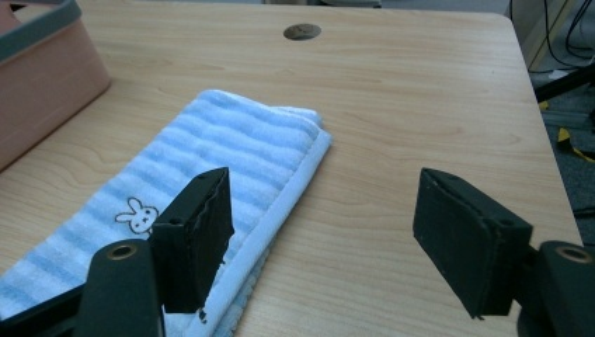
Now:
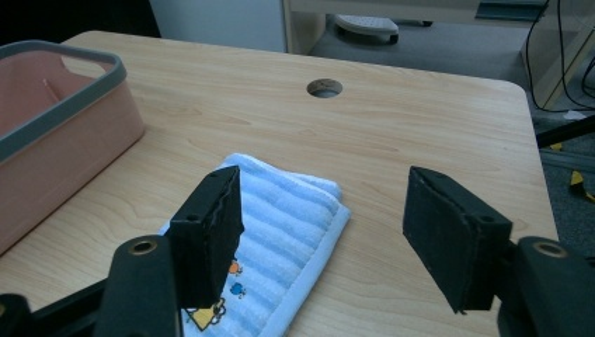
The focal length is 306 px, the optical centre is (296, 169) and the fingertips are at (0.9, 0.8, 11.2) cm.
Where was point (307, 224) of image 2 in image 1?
[285, 149]
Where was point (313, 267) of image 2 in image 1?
[293, 188]
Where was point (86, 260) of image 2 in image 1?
[46, 207]
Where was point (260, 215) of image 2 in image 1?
[234, 145]
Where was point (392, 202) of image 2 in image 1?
[376, 128]
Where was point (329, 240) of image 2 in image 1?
[309, 163]
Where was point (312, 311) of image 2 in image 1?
[293, 235]
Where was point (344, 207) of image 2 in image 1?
[325, 132]
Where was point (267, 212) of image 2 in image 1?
[242, 142]
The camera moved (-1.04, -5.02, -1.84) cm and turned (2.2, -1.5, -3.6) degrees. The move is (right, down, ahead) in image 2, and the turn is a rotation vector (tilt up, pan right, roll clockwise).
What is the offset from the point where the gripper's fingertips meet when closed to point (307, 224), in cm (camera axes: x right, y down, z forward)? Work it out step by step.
Match in image 1: (285, 149)
Lens distortion: small
With the camera's turn undone = (285, 149) rotated by (-2.2, 1.5, 3.6) degrees = (294, 160)
Shift in y = 160 - 224 = -64 px
Pixels from centre = 160 - 169 = -9 px
Depth = (focal length * move down - pixels from centre * move ahead) / shift = (306 * (-5.02) - (-9) * (-1.84)) / (-64) = (-1536.12 - 16.56) / (-64) = -1552.68 / (-64) = 24.3 cm
Right of the camera = (x - centre x) * depth / focal length = (307 - 296) * 24.3 / 306 = 0.9 cm
Down from the camera = (y - centre y) * depth / focal length = (224 - 169) * 24.3 / 306 = 4.4 cm
From the fingertips = (right, down, depth) - fingertips = (0.9, 4.4, 24.3) - (0.9, 0.8, 11.2) = (0.0, 3.6, 13.1) cm
Would closing now pinch that exact spot? no
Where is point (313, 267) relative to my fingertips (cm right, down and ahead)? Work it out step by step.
Match in image 1: (293, 188)
Lens distortion: small
With the camera's turn undone = (293, 188) rotated by (-2.2, 1.5, 3.6) degrees = (299, 200)
Shift in y = 200 - 267 = -67 px
Pixels from centre = 200 - 169 = 31 px
Depth = (focal length * move down - pixels from centre * move ahead) / shift = (306 * (-5.02) - 31 * (-1.84)) / (-67) = (-1536.12 - (-57.04)) / (-67) = -1479.08 / (-67) = 22.1 cm
Right of the camera = (x - centre x) * depth / focal length = (313 - 296) * 22.1 / 306 = 1.2 cm
Down from the camera = (y - centre y) * depth / focal length = (267 - 169) * 22.1 / 306 = 7.1 cm
From the fingertips = (right, down, depth) - fingertips = (1.2, 7.1, 22.1) - (0.9, 0.8, 11.2) = (0.3, 6.3, 10.9) cm
Would closing now pinch that exact spot? no
